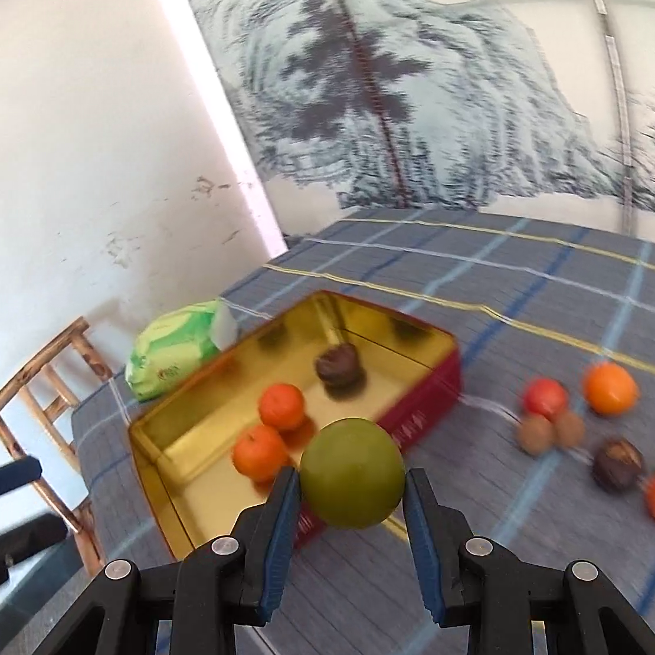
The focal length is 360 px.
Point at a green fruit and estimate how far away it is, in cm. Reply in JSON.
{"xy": [353, 465], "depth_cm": 10.9}
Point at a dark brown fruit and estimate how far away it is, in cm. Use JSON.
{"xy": [615, 471], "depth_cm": 16.8}
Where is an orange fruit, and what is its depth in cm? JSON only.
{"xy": [608, 388], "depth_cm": 20.3}
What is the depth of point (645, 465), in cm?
17.7
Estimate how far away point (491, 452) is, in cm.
22.9
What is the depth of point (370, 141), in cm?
69.6
